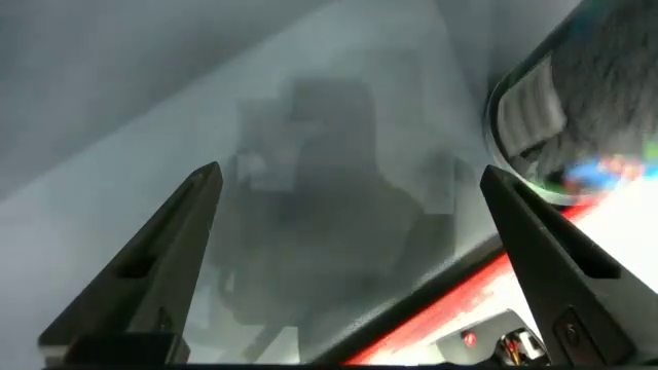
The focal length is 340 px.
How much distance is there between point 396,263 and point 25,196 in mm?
178

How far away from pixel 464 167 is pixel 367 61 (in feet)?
0.22

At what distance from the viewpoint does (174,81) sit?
0.17 metres

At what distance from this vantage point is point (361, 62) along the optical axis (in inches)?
6.27

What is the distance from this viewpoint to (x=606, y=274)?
0.263 feet

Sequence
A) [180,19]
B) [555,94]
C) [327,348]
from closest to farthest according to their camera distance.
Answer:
[555,94] < [327,348] < [180,19]

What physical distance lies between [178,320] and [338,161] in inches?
3.56

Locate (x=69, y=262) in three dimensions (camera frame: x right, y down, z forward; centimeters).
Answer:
(-11.9, 3.1, 15.3)

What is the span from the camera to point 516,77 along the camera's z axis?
13.0cm

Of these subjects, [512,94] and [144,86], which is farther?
[144,86]

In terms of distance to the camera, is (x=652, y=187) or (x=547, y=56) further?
(x=652, y=187)

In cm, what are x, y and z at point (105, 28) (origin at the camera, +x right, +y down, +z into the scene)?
(-11.7, -8.8, 17.5)

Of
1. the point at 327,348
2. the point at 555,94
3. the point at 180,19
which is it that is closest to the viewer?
the point at 555,94

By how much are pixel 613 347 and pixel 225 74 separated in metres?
0.17

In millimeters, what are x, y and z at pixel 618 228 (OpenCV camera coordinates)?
(131, 15, 150)

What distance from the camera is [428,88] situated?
0.15 metres

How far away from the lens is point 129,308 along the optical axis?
69 millimetres

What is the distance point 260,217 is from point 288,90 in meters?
0.06

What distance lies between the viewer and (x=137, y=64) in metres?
0.17

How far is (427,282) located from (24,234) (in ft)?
0.61

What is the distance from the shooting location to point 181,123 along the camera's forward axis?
161 millimetres

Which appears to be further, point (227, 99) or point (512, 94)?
point (227, 99)

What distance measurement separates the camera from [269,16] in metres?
0.17
